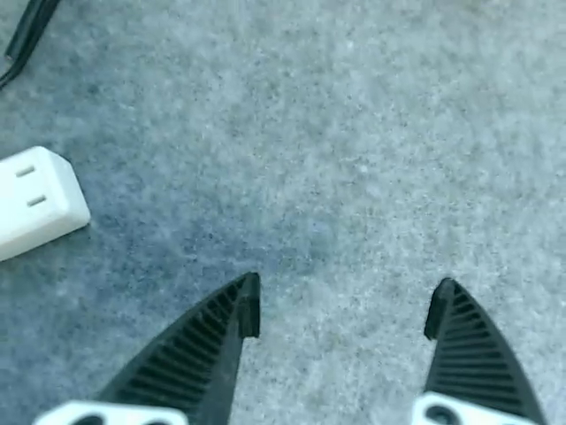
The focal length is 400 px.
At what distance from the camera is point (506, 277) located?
0.179 metres

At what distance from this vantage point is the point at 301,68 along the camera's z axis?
196 mm

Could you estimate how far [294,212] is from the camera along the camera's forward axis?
0.179m

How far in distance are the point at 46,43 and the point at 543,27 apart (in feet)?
0.822

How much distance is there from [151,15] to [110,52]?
0.027 metres

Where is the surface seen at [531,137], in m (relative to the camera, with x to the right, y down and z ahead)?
(0.122, -0.034, 0.195)

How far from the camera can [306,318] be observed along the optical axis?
0.169 m

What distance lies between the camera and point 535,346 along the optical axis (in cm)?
17.2

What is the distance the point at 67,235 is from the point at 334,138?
0.409ft

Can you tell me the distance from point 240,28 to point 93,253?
12.6 centimetres

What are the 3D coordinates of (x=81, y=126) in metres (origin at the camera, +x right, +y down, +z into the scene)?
(-0.089, -0.037, 0.181)

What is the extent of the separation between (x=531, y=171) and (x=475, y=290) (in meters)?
0.065

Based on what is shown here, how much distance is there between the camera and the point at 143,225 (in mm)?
173

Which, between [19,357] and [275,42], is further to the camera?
[275,42]

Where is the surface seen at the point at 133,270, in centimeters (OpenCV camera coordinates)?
(-6.2, 2.6, 16.9)

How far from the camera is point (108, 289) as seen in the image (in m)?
0.166

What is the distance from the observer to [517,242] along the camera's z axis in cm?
18.3

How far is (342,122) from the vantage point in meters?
0.191

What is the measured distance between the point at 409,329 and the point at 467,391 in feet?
0.301
